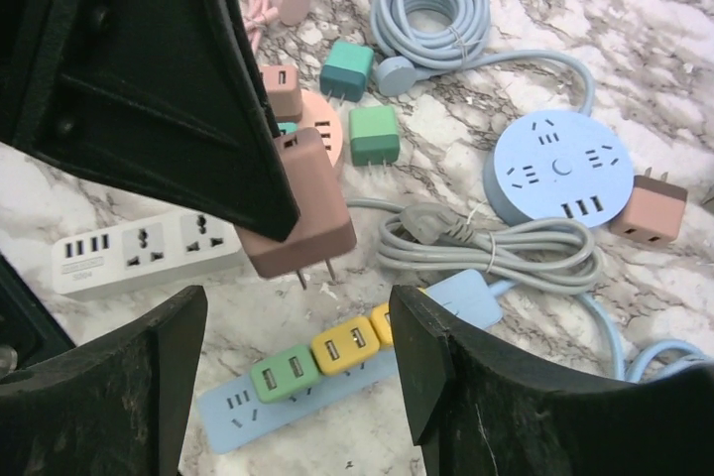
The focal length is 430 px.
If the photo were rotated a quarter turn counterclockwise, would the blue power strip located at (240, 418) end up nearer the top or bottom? Bottom
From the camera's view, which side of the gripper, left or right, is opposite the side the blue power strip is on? Right
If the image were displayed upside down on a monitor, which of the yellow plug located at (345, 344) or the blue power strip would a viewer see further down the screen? The yellow plug
